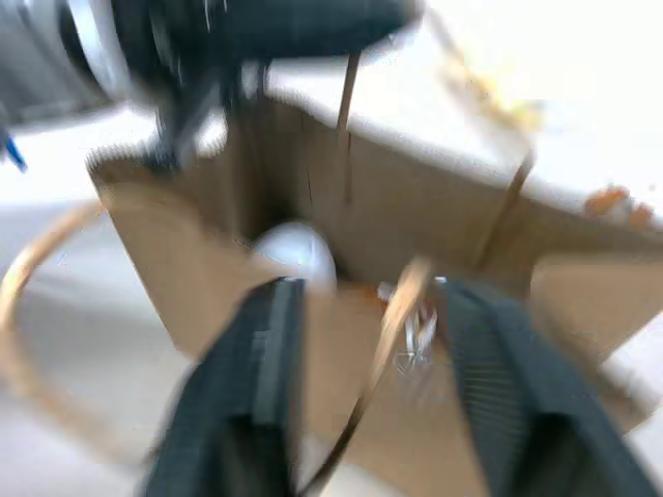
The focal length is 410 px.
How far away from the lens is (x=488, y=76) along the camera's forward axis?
462 millimetres

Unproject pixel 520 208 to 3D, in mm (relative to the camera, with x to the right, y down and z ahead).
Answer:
(91, -18, 188)

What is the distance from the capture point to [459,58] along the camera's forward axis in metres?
0.504

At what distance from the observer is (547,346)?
6.7 cm

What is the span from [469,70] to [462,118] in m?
0.102

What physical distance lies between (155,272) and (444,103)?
15.04 inches

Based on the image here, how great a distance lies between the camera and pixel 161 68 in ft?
0.449

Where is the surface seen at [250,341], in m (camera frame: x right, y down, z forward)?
(-0.012, 0.015, 0.066)

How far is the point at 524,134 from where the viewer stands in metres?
0.408

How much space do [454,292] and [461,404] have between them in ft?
0.074

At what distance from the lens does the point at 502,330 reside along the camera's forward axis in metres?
0.068

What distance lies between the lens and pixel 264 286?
84mm

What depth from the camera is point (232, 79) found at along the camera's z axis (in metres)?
0.137

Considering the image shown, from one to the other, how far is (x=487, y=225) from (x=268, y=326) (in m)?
0.166

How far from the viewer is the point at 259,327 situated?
2.73 inches

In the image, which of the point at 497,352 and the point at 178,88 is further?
the point at 178,88

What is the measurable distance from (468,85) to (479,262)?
33.8 centimetres

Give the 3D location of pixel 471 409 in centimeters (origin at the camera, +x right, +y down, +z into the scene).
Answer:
(2.8, 3.0, 7.6)

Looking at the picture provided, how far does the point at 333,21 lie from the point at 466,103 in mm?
374
